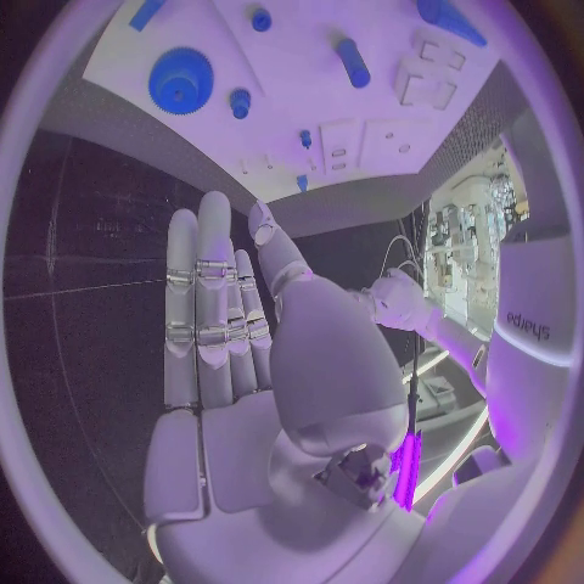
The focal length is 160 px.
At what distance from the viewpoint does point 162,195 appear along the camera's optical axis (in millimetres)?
578

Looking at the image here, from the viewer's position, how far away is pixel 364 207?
1.568 ft

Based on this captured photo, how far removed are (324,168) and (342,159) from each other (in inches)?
1.68

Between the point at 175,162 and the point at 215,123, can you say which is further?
the point at 175,162

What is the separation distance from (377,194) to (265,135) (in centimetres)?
35.0

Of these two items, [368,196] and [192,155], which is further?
[368,196]

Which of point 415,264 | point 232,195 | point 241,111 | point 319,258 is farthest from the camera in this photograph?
point 319,258

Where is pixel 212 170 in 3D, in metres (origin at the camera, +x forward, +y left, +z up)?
(0.235, 0.128, 0.166)

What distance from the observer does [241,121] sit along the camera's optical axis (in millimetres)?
155

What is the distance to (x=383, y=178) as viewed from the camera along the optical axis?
0.307m

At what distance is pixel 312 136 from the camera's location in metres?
0.198

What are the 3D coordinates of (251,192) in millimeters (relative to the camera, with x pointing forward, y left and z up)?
(334, 79, 175)

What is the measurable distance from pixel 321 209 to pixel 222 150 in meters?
0.359

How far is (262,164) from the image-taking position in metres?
0.248

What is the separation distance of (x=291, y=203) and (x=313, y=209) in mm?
90

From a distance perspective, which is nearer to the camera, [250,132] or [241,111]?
[241,111]

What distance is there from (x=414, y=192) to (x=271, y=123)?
440 millimetres

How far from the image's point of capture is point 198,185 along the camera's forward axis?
26.4 centimetres

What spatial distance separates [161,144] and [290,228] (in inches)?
20.81

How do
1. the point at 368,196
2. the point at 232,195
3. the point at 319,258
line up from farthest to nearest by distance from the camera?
the point at 319,258 → the point at 368,196 → the point at 232,195

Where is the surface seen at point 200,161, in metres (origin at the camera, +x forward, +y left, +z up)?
(0.204, 0.135, 0.163)

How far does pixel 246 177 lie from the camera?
274 mm

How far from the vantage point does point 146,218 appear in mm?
523
